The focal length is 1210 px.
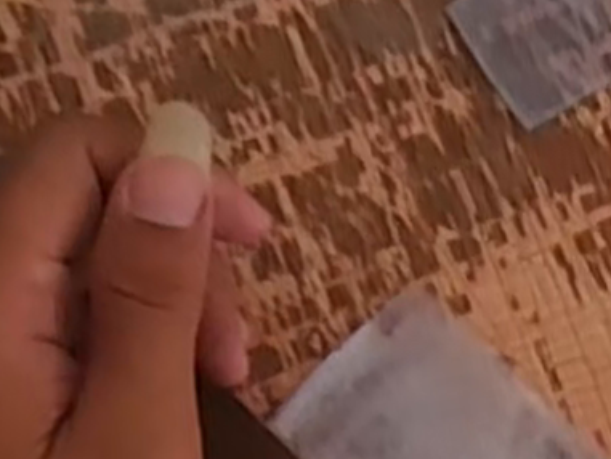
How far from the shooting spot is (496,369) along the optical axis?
0.320 meters

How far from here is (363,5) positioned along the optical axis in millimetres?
363

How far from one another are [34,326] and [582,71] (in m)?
0.170

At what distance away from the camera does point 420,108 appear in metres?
0.350

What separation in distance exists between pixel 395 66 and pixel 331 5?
28 millimetres

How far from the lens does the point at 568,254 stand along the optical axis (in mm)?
327

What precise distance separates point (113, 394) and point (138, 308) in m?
0.019

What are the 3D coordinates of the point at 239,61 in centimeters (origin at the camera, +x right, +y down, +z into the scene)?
(-1.8, -4.8, 36.4)

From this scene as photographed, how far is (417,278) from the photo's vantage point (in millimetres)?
333

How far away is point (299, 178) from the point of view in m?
0.349

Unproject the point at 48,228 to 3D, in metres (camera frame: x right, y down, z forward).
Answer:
(-0.052, 0.000, 0.270)

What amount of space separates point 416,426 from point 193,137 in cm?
10.1

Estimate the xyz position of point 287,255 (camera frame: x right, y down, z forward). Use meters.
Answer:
(-0.004, 0.007, 0.341)

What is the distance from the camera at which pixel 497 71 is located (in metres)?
0.348

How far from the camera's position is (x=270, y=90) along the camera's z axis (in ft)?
1.178

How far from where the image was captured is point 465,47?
1.157 feet
